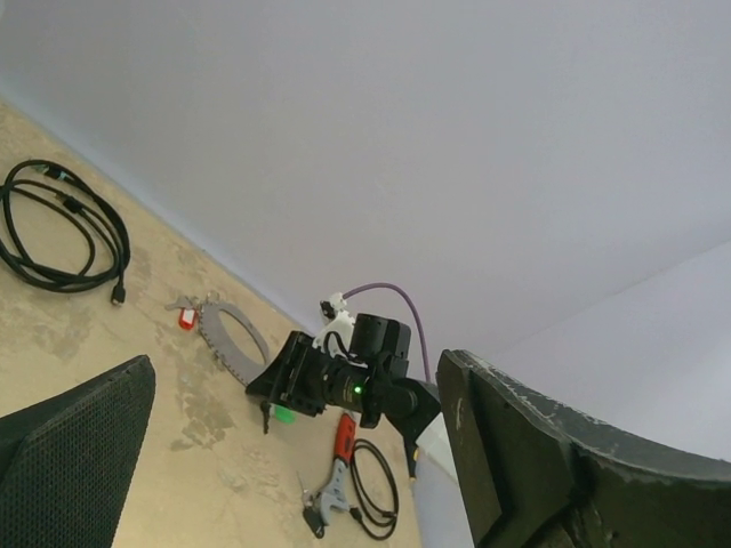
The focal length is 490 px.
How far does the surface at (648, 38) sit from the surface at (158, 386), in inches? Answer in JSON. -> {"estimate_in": 31.1}
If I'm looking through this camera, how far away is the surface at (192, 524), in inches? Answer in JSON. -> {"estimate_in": 20.2}
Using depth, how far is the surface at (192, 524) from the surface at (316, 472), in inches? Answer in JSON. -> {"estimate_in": 10.2}
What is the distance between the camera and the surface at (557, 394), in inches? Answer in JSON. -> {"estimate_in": 38.6}
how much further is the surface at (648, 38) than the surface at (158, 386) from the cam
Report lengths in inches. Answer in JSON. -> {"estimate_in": 22.0}
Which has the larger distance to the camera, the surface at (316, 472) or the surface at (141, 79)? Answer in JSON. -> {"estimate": "surface at (316, 472)"}
